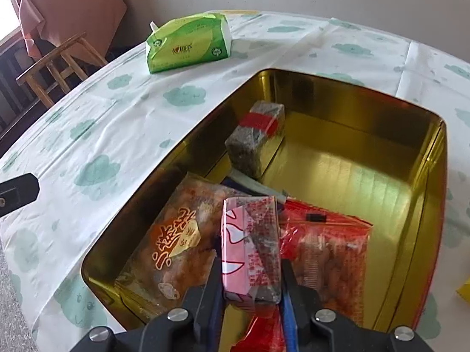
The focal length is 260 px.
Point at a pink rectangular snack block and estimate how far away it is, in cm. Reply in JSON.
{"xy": [251, 262], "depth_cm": 10.0}
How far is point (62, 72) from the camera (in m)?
0.846
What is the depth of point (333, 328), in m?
0.069
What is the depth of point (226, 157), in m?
0.219
